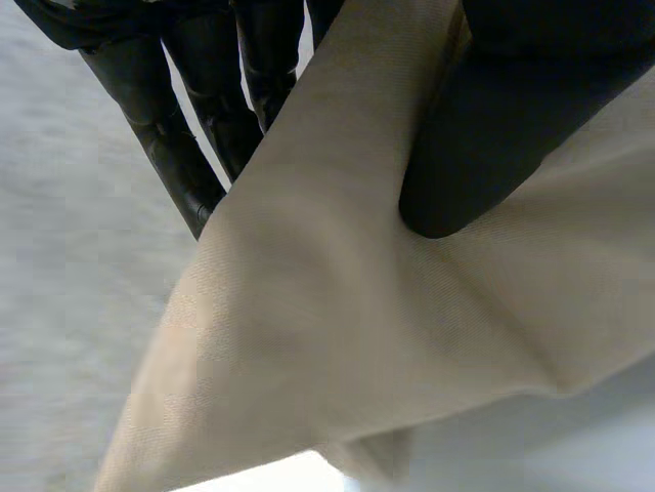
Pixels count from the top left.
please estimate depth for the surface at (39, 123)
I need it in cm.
49.4
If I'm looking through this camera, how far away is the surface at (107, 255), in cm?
50.8
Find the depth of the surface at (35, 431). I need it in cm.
43.7
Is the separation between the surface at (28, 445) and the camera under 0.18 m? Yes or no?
No
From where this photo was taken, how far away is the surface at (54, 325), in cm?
46.4
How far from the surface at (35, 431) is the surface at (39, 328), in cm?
11.1
